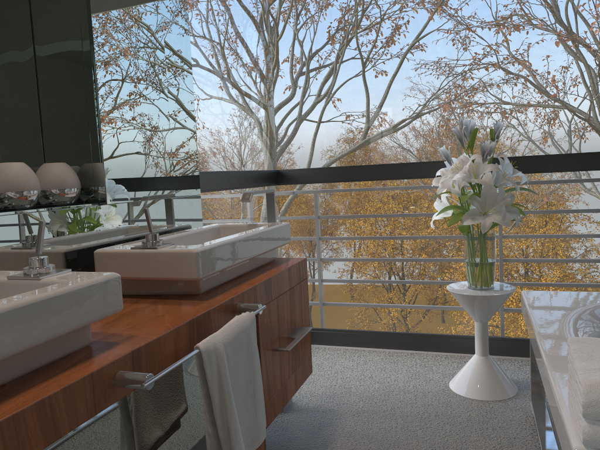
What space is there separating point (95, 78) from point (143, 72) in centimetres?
26

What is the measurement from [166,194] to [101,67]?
516mm

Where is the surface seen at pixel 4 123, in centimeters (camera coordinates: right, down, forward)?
(-90, -29, 157)

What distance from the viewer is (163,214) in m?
1.97

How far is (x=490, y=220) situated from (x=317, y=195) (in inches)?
218

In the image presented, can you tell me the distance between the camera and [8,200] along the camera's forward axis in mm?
1395

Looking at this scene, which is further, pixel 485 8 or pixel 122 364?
pixel 485 8

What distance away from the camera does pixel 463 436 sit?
79.4 inches

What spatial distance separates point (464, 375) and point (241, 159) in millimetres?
37209

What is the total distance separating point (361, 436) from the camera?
206 cm

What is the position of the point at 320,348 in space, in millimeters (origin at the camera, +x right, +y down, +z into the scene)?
(122, 774, 3128)

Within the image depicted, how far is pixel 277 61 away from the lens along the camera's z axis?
1462 cm

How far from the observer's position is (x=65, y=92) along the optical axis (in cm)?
166

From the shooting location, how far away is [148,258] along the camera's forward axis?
1469mm

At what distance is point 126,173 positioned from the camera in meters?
1.75

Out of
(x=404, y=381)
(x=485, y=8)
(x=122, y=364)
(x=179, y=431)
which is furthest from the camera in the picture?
(x=485, y=8)

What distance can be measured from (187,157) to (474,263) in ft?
4.43

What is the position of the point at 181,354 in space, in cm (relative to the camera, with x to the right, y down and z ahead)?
(-28, 32, 122)

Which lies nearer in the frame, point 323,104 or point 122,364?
point 122,364

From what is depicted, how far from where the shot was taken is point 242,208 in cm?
4000

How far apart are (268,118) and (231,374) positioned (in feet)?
44.4

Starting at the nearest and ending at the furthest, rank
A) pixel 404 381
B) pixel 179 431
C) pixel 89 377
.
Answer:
pixel 89 377 < pixel 179 431 < pixel 404 381

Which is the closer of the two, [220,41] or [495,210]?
[495,210]
